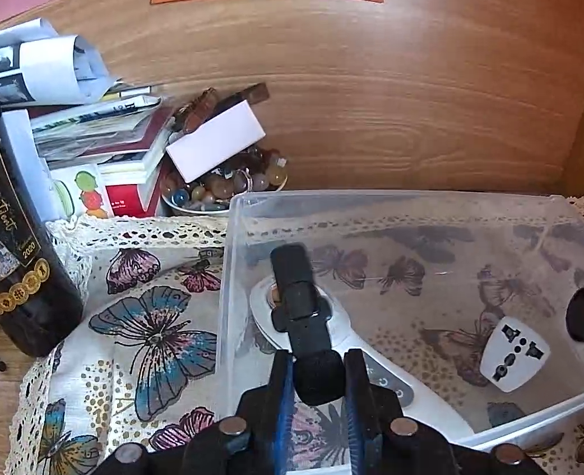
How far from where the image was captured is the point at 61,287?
0.202 metres

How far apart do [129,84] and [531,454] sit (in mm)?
396

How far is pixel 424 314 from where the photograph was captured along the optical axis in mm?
216

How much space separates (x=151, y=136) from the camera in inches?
8.67

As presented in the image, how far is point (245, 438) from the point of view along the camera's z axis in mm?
70

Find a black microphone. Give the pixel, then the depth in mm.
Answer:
(304,321), 118 mm

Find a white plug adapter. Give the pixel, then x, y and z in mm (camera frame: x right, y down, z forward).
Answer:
(514, 354), at (117, 60, 146)

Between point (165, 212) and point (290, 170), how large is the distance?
142 mm

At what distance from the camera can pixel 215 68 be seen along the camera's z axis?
28.3cm

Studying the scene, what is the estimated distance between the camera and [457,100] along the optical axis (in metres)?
0.322

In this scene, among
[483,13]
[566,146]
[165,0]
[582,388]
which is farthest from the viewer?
[566,146]

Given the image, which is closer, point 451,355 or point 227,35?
point 451,355

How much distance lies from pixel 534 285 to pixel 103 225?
34.3cm

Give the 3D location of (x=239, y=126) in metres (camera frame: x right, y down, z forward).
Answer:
(-0.041, -0.084, 0.249)

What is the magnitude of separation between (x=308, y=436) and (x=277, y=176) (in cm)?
19.7

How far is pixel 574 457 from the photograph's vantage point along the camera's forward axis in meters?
0.118

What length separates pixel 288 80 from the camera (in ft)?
0.979

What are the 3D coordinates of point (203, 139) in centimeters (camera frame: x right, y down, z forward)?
(-6.7, -7.4, 24.7)

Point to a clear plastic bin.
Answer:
(433,225)

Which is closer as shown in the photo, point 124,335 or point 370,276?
point 124,335
